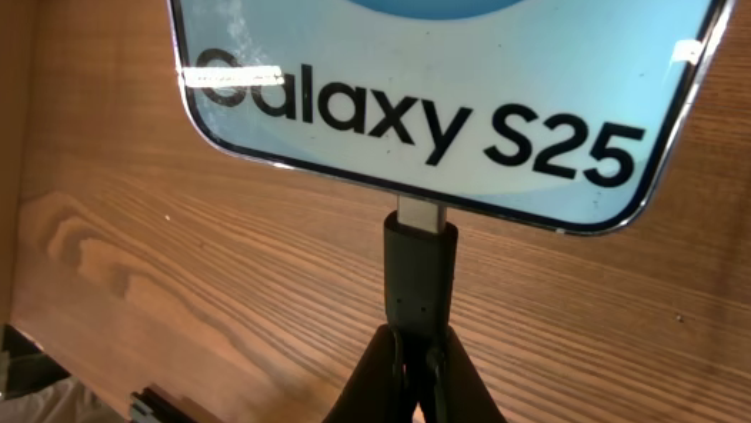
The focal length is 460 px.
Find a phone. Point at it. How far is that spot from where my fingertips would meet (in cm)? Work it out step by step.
Where the fingertips would meet: pixel (415, 346), depth ≈ 9.5 cm
Phone: pixel (451, 62), depth ≈ 5.9 cm
Forward = object depth - fingertip depth = 5.9 - 9.5 = -3.6 cm
Right of the fingertips ≈ 0.5 cm
Down from the fingertips ≈ -4.9 cm
Distance = √(forward² + right² + down²) = √((-3.6)² + 0.5² + (-4.9)²) = 6.1 cm
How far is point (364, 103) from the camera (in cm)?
6.4
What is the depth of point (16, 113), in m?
0.703
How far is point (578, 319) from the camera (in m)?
0.286
